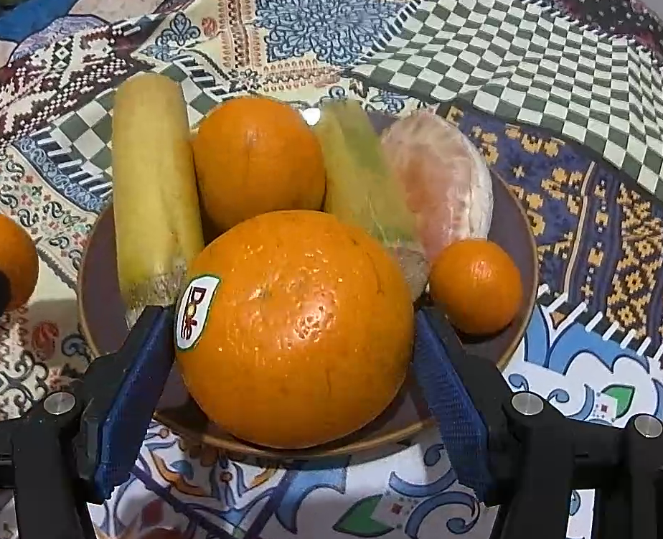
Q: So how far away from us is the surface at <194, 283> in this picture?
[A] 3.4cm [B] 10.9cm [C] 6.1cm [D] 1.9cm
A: [B]
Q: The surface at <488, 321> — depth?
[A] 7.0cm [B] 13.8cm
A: [B]
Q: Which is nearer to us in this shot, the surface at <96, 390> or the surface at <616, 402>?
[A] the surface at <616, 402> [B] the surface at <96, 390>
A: [B]
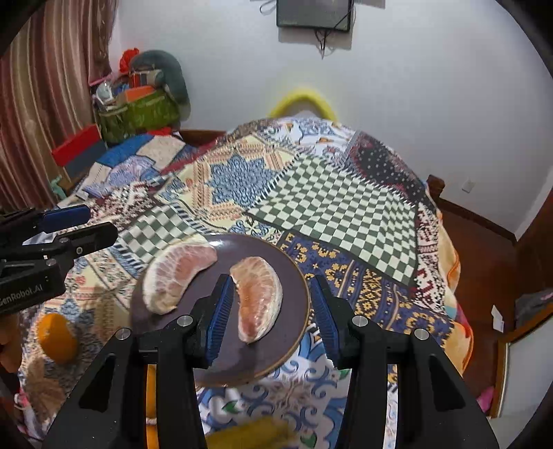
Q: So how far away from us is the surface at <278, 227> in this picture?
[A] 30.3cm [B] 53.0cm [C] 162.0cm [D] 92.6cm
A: [A]
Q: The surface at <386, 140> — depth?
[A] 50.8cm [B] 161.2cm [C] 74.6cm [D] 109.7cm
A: [D]
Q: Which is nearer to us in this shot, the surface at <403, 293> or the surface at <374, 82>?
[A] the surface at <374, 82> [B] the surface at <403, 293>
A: [B]
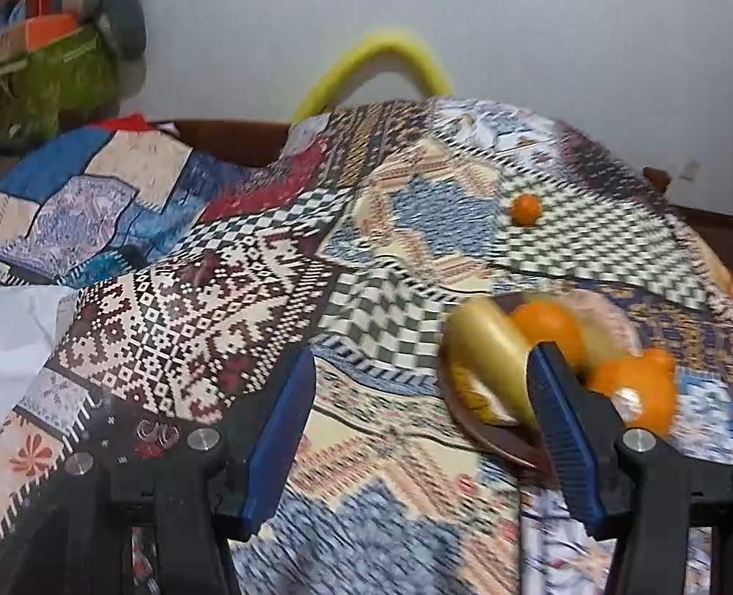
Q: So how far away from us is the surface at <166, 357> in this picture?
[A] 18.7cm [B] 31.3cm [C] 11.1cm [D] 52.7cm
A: [B]
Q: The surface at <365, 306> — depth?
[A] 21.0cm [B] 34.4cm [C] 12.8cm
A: [B]
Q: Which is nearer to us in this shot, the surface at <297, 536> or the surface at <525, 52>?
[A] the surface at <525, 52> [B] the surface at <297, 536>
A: [B]
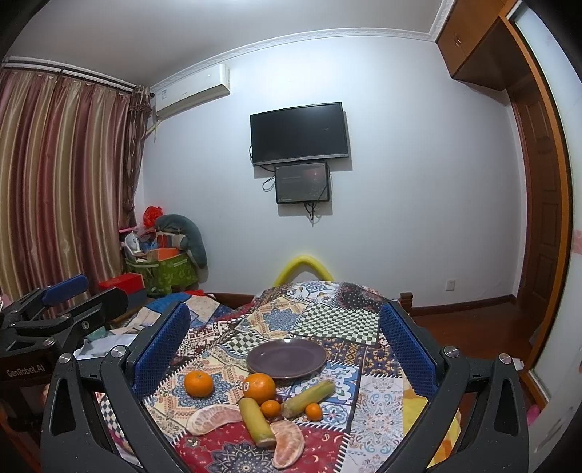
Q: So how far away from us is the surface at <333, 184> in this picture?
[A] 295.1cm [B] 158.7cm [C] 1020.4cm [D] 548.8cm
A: [B]
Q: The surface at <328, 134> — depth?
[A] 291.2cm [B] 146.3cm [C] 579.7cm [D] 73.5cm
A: [B]
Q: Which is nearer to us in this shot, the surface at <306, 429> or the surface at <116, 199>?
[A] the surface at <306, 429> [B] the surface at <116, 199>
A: [A]
